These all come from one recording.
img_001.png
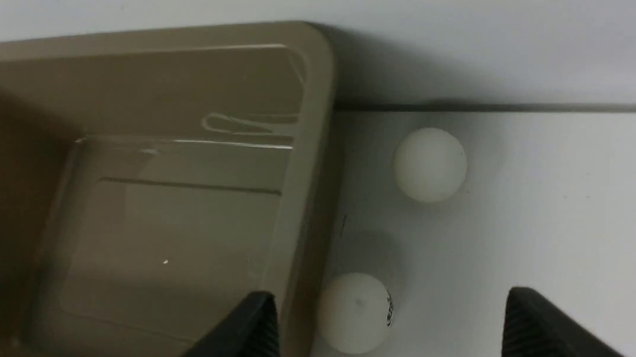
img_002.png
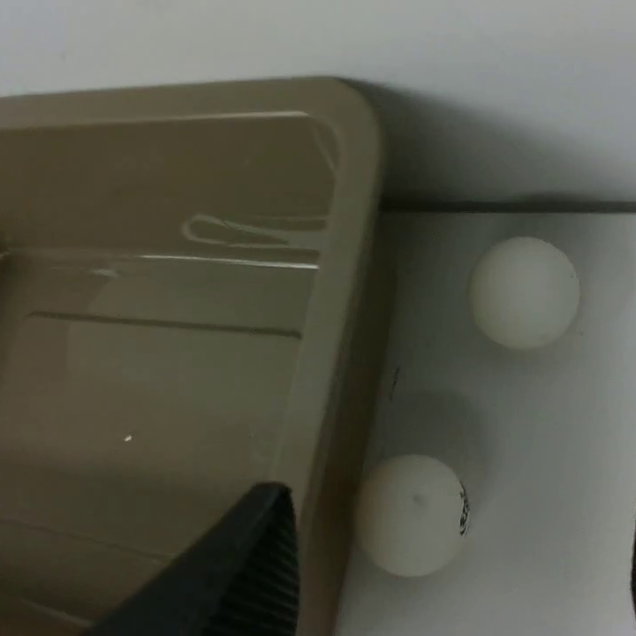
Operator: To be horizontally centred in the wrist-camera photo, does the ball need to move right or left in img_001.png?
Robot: left
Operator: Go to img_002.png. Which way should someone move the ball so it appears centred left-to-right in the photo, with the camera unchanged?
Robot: left
